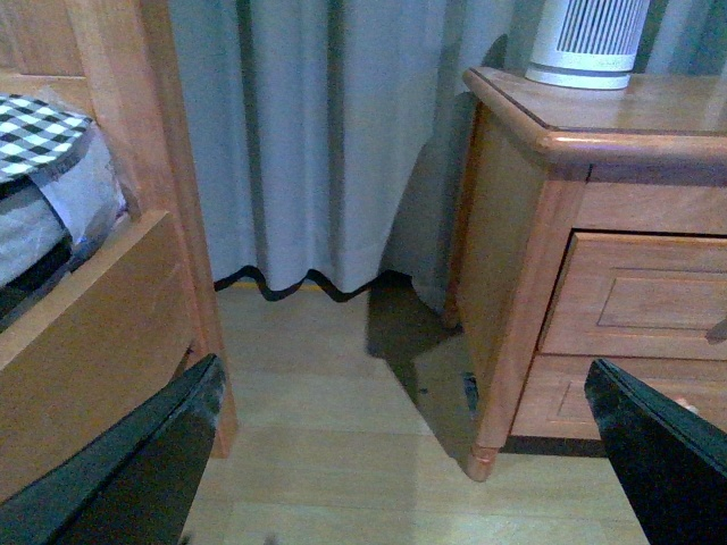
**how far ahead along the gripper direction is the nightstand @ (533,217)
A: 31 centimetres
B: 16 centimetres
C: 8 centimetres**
A

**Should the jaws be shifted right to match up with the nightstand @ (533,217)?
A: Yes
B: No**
A

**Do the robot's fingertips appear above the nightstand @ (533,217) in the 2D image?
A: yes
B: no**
B

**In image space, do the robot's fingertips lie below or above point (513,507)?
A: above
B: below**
A

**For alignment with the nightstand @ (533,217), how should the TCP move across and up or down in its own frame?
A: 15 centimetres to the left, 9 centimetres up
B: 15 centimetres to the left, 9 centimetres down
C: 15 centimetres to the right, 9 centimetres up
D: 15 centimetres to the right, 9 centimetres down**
D

